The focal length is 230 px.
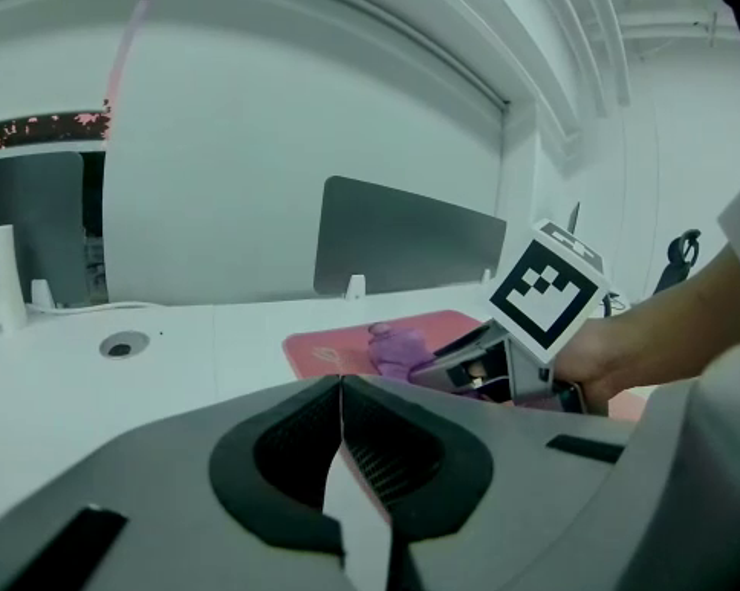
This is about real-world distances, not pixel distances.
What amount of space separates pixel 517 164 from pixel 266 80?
1.32m

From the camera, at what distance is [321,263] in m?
0.43

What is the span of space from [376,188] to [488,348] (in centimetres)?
38.0

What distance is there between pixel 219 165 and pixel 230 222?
154 mm

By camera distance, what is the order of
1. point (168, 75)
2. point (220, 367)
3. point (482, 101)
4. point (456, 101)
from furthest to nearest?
point (482, 101) → point (456, 101) → point (168, 75) → point (220, 367)

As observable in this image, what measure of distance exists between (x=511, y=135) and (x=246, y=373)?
1.64 meters

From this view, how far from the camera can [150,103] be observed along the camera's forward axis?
0.937 feet

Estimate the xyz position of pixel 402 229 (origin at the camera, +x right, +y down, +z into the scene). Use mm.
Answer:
(78, -150, 520)

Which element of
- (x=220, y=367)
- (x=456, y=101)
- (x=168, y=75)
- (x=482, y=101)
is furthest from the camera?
(x=482, y=101)

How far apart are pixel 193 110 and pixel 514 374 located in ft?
2.50

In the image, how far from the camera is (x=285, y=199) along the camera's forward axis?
1.921 ft

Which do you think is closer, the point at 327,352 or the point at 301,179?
the point at 327,352

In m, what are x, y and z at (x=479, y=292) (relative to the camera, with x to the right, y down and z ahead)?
(0.350, -0.004, 0.723)

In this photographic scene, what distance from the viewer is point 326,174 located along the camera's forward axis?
24.78 inches

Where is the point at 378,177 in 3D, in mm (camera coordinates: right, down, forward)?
(37, -406, 738)

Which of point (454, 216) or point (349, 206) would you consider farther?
point (454, 216)

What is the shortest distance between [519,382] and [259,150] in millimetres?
689

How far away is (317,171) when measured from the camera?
609mm

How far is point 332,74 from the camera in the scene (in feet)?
1.68

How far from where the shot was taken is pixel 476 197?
3.629 feet

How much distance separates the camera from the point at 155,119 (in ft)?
1.02

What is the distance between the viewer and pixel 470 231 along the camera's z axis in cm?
69.1

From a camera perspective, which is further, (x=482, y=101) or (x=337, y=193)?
(x=482, y=101)
